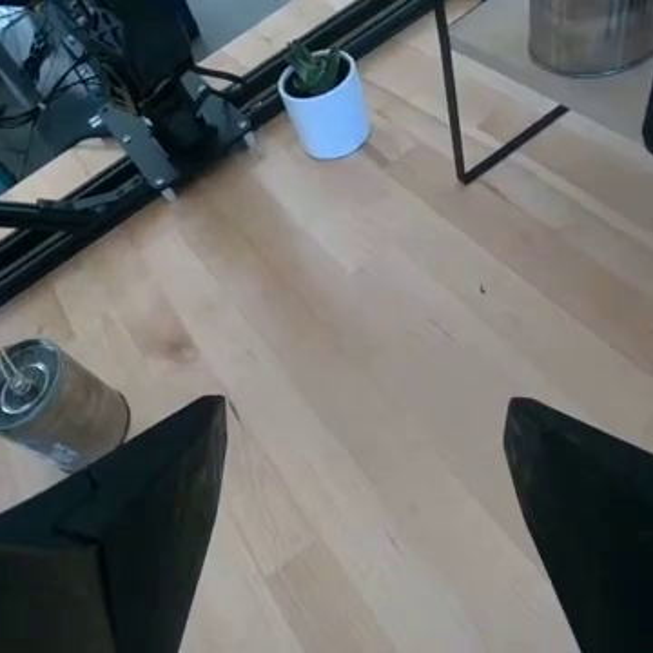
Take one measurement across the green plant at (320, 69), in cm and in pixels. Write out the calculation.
True size ≈ 4.6 cm
Edges: (292, 69), (341, 69)
Apparent size = 341 − 292 = 49 px
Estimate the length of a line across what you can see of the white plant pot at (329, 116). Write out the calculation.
True size ≈ 7.1 cm
Edges: (291, 118), (363, 99)
Apparent size = √((363 − 291)² + (118 − 99)²) = 74 px
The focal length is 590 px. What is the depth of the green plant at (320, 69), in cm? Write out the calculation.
Distance from the camera = focal length × true size / apparent size = 590 × 4.6 / 49 = 55.4 cm
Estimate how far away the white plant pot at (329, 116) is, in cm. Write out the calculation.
Distance from the camera = focal length × true size / apparent size = 590 × 7.1 / 74 = 56.6 cm
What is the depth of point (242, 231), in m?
0.575
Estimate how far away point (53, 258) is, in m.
0.625
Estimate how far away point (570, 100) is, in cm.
34.5
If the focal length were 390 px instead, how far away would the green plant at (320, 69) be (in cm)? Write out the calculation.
Distance from the camera = focal length × true size / apparent size = 390 × 4.6 / 49 = 36.6 cm
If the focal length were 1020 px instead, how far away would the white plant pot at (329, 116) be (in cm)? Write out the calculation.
Distance from the camera = focal length × true size / apparent size = 1020 × 7.1 / 74 = 97.9 cm
